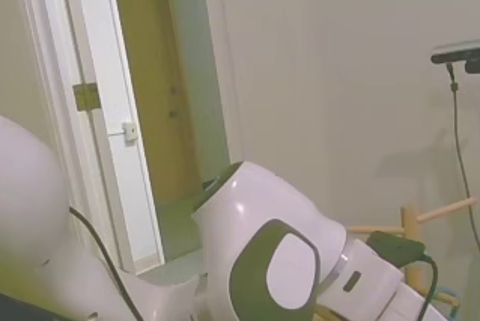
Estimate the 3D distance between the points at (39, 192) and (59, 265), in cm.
8.3
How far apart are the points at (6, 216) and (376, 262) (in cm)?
31.2
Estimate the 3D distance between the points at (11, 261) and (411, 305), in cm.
32.7
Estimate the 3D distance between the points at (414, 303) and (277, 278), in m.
0.132
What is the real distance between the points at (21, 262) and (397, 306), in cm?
31.1
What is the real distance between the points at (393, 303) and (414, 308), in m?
0.019
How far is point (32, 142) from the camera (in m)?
0.411
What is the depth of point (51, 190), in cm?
40.9
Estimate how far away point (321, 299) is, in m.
0.561
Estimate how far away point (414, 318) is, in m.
0.523
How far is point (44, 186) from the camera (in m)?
0.402
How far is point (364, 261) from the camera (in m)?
0.550
